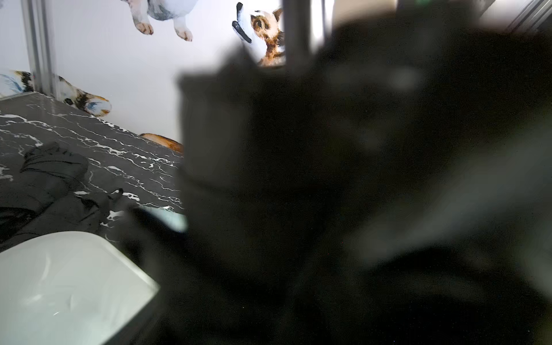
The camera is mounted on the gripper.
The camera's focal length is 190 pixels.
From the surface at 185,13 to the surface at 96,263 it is 50.2 cm.
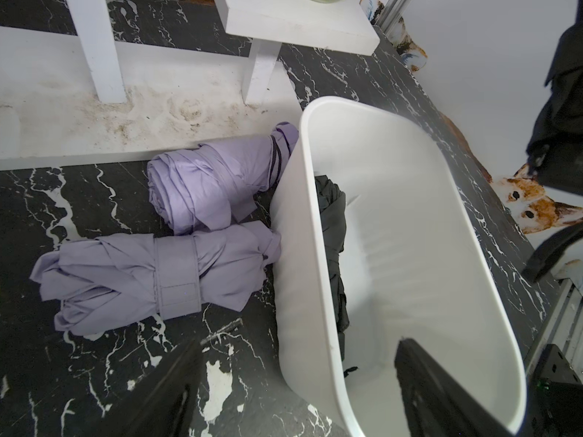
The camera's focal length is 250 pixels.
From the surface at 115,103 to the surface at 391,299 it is 37.0 cm.
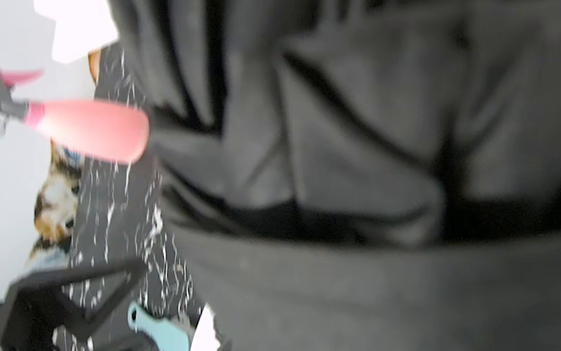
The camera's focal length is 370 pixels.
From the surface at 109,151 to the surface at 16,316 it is 34.2 cm.
